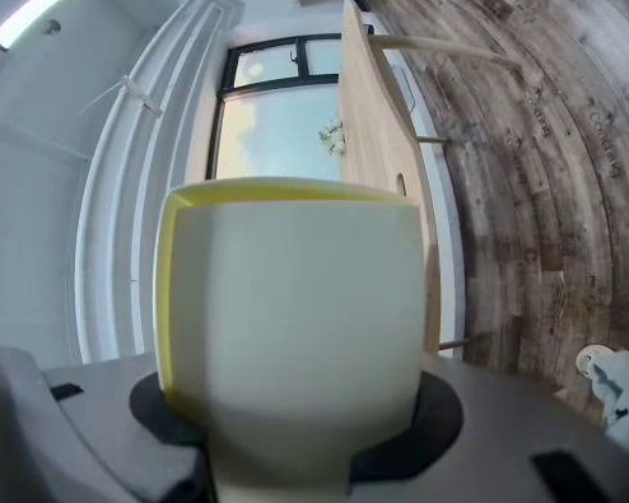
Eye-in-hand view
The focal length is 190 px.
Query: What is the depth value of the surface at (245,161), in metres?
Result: 1.425m
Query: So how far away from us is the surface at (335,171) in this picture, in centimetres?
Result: 138.4cm
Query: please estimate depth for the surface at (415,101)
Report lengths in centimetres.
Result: 109.6cm
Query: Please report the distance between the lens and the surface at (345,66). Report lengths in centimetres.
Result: 51.2cm
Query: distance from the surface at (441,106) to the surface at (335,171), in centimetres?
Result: 85.5cm
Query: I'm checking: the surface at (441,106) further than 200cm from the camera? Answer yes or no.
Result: no
